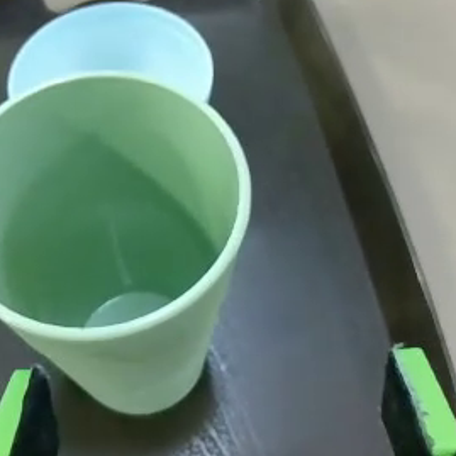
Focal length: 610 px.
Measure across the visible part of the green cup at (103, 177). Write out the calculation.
Actual span ≈ 8.9 cm
Opposite edges: (48, 358), (135, 75)
Span in pixels = √((135 - 48)² + (358 - 75)²) = 296 px
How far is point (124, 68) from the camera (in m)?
0.352
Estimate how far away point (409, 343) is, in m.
0.292
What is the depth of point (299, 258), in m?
0.329
